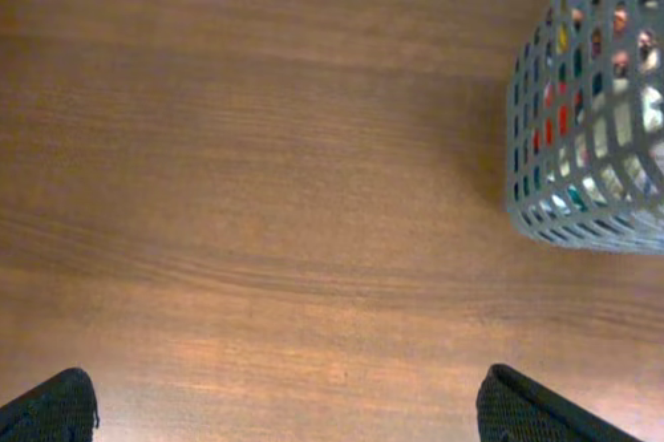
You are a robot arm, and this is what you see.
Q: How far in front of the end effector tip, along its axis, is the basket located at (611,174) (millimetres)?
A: About 195 millimetres along the axis.
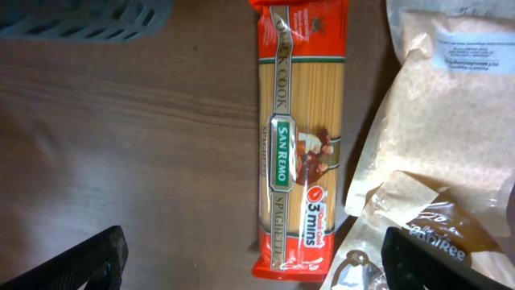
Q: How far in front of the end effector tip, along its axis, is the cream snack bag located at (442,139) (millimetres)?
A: About 157 millimetres along the axis.
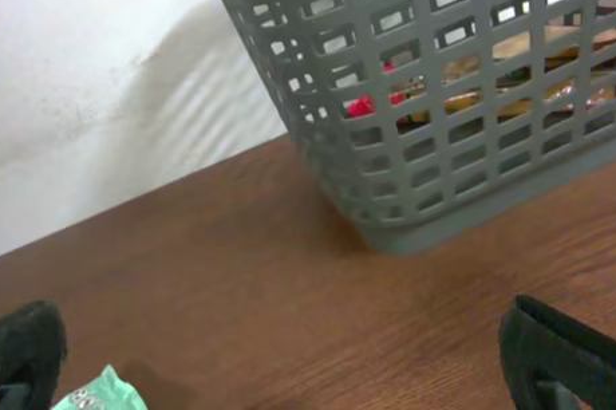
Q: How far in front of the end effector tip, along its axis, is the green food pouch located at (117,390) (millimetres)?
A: About 136 millimetres along the axis.
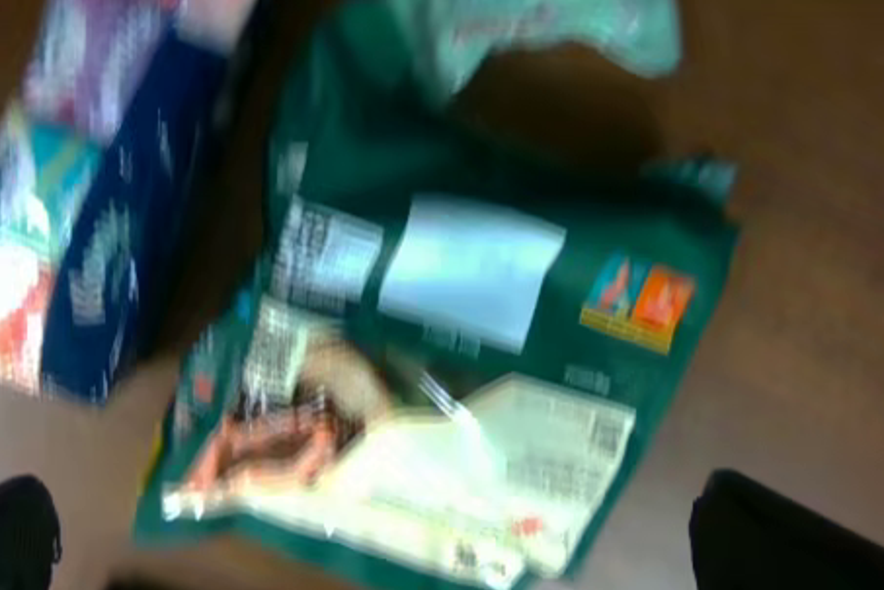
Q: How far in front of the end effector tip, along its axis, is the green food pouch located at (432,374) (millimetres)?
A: About 119 millimetres along the axis.
